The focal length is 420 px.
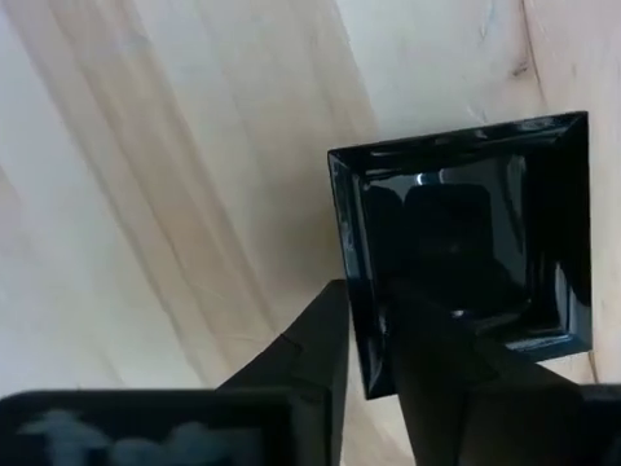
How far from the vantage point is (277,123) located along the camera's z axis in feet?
0.34

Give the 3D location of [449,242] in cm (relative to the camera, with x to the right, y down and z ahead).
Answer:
(3.5, 0.2, 10.2)

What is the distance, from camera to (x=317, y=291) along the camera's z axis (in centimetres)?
11.2

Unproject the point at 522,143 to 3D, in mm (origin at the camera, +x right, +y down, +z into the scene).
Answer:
(51, -22, 97)

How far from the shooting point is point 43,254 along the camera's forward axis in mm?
105

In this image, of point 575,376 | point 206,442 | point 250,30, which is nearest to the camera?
point 206,442

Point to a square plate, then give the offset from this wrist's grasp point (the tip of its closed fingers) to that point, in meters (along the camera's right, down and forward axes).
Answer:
[474, 233], offset (0.023, -0.019, -0.007)

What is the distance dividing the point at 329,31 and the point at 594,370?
0.409ft

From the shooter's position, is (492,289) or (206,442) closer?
(206,442)

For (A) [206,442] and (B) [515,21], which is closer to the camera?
(A) [206,442]

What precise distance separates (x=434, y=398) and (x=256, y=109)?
0.07 metres

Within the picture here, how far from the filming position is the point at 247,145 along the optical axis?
0.10m

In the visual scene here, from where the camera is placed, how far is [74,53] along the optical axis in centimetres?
9.7

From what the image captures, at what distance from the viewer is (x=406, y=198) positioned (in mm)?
100

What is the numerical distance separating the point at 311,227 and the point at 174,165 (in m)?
0.04

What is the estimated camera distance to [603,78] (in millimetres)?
105

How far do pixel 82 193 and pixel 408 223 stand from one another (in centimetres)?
7.9

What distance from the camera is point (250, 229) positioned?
107mm
